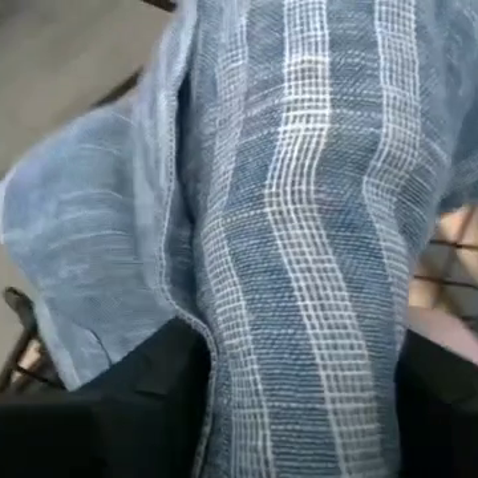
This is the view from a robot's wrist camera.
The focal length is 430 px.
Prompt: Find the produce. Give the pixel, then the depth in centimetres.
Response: No produce in view, so I can't say.

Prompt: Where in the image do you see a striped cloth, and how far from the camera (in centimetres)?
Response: (299, 331), 7.1 cm

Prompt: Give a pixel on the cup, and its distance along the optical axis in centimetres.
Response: I don't see the cup anywhere in the frame.

